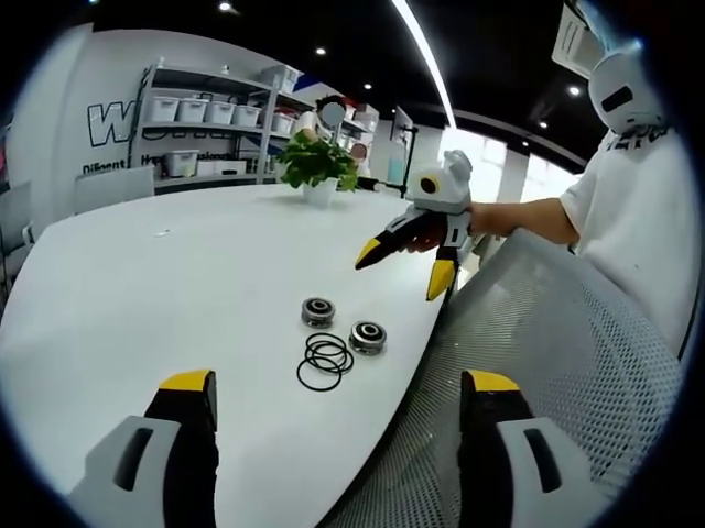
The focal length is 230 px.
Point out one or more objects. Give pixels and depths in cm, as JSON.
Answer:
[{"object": "wheels", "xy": [317, 312], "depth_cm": 27.3}]

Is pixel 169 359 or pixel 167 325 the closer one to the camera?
pixel 169 359

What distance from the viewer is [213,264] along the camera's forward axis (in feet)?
1.191

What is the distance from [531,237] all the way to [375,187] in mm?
1976

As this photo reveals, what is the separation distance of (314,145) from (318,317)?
0.832 meters

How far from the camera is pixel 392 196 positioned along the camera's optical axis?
1881 mm

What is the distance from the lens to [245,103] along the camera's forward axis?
88.02 inches

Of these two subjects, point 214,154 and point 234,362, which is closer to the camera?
point 234,362

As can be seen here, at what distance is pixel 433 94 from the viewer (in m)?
3.530

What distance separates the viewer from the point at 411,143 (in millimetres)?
2129

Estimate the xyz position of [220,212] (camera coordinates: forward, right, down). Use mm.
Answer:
(658, -407, -175)

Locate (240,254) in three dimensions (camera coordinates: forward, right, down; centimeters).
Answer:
(41.5, -20.5, -2.4)

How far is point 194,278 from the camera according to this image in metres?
0.311

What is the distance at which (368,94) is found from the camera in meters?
4.059

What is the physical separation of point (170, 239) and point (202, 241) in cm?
9.2

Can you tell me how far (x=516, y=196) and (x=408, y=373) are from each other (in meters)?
5.645

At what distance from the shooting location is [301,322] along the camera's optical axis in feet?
0.913

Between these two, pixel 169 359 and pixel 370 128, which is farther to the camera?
pixel 370 128
